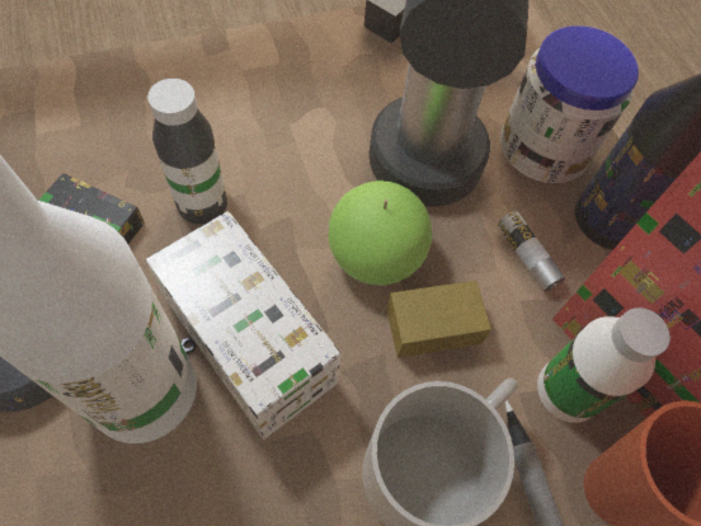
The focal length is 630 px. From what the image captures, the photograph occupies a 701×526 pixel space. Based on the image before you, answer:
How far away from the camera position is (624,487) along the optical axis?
38.2 cm

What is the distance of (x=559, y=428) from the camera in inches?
18.65

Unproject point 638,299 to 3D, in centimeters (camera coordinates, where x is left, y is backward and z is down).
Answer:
(-19.0, -41.1, 2.4)

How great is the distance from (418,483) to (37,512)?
0.834ft

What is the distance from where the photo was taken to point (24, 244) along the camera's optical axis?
25.1 cm

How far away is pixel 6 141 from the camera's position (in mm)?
563

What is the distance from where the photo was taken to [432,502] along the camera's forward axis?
443 millimetres

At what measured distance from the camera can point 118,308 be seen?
11.77 inches

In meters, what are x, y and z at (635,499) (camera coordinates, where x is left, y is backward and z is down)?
(-0.169, -0.374, 0.140)

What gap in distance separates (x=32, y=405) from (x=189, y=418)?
0.11 m

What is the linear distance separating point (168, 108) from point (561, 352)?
319mm

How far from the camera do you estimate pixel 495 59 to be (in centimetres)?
39.9

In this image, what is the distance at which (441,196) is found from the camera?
0.54 meters

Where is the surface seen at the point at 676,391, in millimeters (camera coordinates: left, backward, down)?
(-225, -432, 89)

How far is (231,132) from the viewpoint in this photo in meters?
0.58
